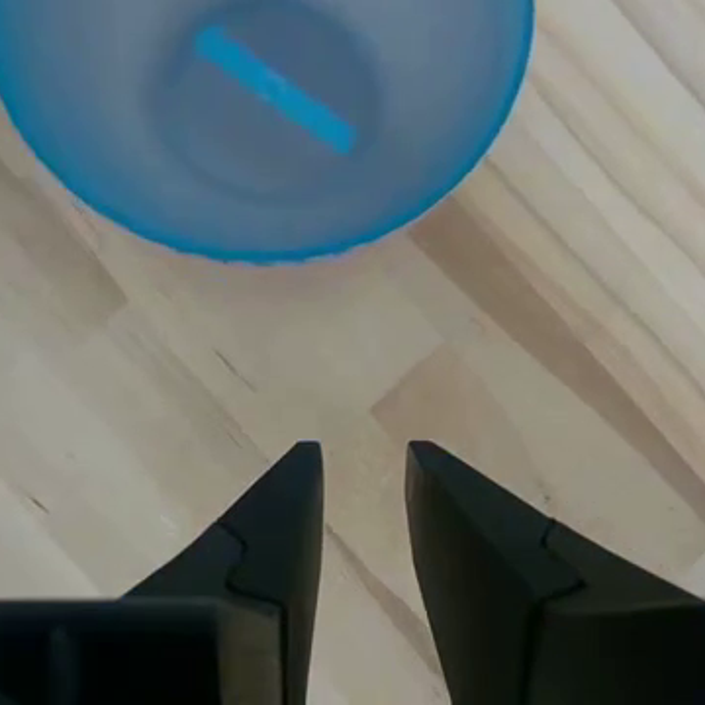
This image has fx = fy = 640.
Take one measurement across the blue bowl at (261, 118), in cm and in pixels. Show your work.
Physical size ≈ 14.4 cm
Opposite edges: (18, 132), (500, 132)
Apparent size = 500 - 18 = 482 px
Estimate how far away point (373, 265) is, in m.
0.277
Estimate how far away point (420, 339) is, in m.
0.277
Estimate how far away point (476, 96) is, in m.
0.210
